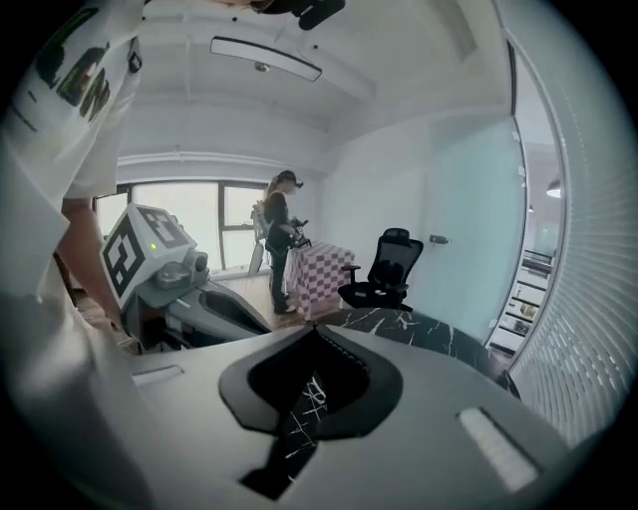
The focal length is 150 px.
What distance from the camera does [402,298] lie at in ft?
3.976

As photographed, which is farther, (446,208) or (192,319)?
(446,208)

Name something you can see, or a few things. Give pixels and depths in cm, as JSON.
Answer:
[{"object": "checked cloth", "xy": [325, 272], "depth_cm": 160.6}, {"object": "person", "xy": [280, 235], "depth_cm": 160.6}]

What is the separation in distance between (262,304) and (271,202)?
1.355 m

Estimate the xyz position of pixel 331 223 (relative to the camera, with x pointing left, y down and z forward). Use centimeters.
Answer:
(-28.0, -53.8, 284.5)

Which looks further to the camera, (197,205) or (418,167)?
(197,205)

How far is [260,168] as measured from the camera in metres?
2.552

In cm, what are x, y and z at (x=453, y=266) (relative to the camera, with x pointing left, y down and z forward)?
(-141.5, 15.6, 123.7)

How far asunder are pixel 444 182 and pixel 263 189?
9.885ft

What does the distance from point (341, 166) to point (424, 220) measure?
1.752 metres

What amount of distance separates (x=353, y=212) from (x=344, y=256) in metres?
1.009

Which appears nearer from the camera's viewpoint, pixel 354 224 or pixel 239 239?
pixel 354 224

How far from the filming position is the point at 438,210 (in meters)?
1.325

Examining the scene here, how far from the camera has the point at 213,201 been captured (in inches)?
95.17

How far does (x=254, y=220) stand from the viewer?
5.001ft

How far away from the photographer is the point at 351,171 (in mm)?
2327

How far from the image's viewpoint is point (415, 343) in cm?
44.2

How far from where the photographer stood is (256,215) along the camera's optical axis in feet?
4.927
